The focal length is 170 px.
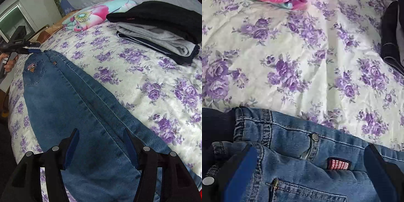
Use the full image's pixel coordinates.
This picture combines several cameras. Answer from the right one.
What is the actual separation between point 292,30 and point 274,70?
0.08m

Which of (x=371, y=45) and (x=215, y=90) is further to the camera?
(x=371, y=45)

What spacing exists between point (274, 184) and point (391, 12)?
1.548ft

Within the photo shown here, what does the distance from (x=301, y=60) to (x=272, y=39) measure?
0.159 ft

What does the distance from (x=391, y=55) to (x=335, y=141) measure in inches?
9.41

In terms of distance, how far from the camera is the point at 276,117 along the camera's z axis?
0.576ft

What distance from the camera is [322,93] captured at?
0.23m

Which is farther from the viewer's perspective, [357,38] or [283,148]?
[357,38]

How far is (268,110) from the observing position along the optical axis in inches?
6.93

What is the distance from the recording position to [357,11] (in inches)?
13.77

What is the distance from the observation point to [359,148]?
0.21 meters

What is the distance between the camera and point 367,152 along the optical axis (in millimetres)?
108

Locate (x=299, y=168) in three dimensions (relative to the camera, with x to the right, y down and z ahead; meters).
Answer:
(-0.003, 0.068, 0.160)

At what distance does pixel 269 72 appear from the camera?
0.647 ft

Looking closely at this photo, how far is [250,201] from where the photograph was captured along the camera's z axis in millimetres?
117

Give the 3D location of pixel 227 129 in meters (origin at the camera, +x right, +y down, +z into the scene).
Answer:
(-0.068, 0.026, 0.142)

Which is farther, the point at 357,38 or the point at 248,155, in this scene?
the point at 357,38
